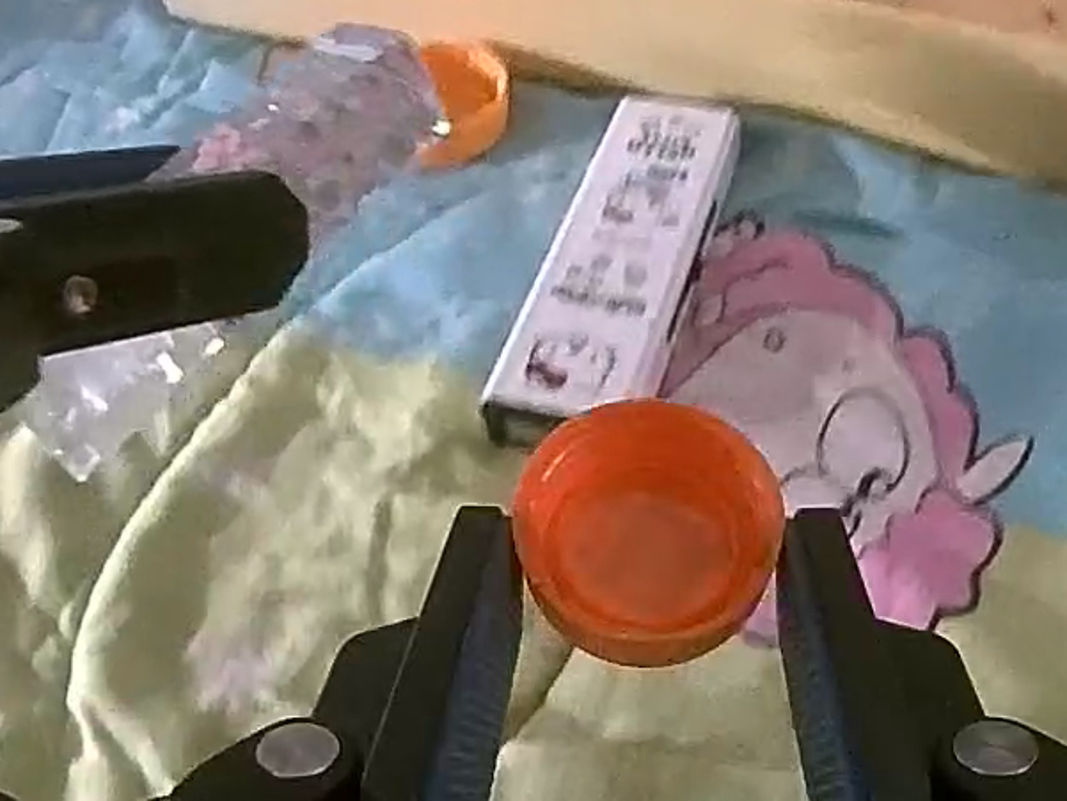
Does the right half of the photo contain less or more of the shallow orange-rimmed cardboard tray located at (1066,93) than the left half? more
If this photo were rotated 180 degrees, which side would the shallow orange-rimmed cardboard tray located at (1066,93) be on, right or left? left
